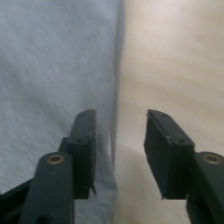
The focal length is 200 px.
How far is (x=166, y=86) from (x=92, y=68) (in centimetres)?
6.0

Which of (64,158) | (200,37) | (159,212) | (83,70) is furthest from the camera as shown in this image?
(200,37)

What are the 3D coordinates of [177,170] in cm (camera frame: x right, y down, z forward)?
(2.5, 2.2, 7.8)

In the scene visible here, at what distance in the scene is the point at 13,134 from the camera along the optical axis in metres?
0.127

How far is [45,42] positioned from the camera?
0.552 feet

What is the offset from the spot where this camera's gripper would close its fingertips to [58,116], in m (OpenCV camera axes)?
(-0.039, -0.005, 0.022)

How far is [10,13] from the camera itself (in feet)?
0.600

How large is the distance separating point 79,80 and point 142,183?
0.086m

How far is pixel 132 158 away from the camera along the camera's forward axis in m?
0.141

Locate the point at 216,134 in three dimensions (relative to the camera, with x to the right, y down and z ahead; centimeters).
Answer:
(7.4, 1.6, 14.8)

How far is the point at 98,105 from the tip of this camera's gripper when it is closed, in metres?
0.031

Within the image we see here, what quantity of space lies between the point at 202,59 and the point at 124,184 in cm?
12.1

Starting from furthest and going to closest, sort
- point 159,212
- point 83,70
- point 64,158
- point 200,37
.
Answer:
point 200,37
point 83,70
point 159,212
point 64,158

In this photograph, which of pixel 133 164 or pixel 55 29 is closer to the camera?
pixel 133 164

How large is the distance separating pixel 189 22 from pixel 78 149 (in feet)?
0.565

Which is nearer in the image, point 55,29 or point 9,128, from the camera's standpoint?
point 9,128

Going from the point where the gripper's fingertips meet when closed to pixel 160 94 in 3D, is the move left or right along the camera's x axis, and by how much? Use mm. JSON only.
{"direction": "right", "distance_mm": 34}

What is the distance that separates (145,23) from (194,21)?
1.77 inches

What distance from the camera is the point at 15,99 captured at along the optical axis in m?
0.139

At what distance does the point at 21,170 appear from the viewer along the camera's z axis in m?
0.115

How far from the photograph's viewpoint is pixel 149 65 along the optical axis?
0.170m

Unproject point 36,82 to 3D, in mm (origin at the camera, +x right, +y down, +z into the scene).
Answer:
(-56, -22, 147)

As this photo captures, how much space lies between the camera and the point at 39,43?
168 millimetres

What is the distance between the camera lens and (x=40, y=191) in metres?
0.056

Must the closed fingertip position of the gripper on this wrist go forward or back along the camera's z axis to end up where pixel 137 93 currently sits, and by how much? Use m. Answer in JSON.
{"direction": "forward", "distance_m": 0.048}

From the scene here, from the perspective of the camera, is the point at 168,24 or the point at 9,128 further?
the point at 168,24

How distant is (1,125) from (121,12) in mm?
149
